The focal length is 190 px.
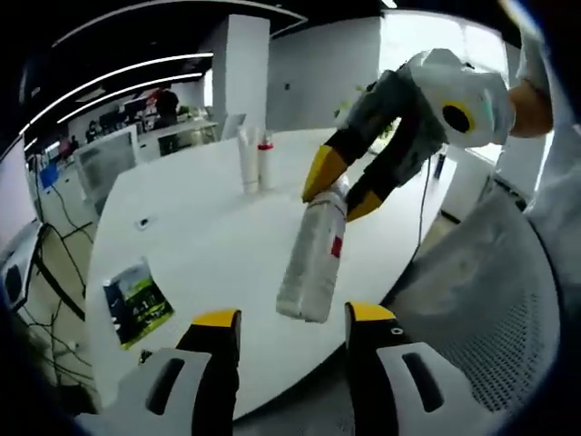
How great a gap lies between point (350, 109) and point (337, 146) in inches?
1.24

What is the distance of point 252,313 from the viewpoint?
0.23m

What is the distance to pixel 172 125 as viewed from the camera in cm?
272.6

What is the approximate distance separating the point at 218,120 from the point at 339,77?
1962 millimetres

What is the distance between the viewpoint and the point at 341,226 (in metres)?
0.14

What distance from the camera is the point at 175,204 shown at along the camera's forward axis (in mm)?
454

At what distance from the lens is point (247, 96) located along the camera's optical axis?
2.46 meters

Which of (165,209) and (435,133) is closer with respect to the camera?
(435,133)

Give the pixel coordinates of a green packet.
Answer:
(136, 305)

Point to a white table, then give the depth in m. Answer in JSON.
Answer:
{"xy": [208, 254], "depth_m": 0.319}

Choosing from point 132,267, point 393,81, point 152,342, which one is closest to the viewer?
point 393,81

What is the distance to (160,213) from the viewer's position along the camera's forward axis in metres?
0.41

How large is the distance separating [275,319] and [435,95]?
28.6 cm

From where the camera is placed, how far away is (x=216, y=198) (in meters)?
0.49

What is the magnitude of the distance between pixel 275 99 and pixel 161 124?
2.29m

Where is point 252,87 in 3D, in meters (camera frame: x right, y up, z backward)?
(-0.633, 2.005, -2.432)

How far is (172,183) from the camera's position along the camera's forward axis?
56.4cm

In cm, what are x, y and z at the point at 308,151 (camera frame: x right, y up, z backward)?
(6.9, 32.0, -88.6)

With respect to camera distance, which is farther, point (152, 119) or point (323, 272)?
point (152, 119)
